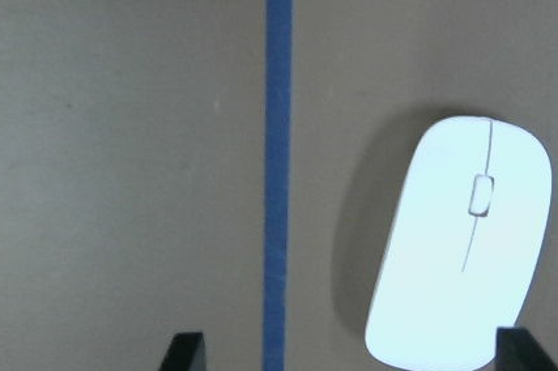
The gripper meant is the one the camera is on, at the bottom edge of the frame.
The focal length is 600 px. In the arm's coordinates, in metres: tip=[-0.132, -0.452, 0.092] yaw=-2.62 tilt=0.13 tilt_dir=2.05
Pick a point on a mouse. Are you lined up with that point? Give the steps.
Mouse: pixel (473, 208)
Where the gripper would land: (334, 227)
Error right in the picture ≈ 0.053 m
Error up in the picture ≈ 0.014 m
Picture right, in the arm's axes = (cos(yaw), sin(yaw)) = (cos(-2.62), sin(-2.62)) = (-0.867, -0.498)
Picture up, in the arm's axes = (-sin(yaw), cos(yaw)) = (0.498, -0.867)
Move = error right × picture right + error up × picture up = 0.053 × (-0.867, -0.498) + 0.014 × (0.498, -0.867) = (-0.039, -0.039) m
Goal = tip + move = (-0.132, -0.452) + (-0.039, -0.039) = (-0.171, -0.491) m
Length of the move = √((-0.039)² + (-0.039)²) = 0.055 m
Lined up (within 0.02 m)? 0.055 ≥ 0.02, so no
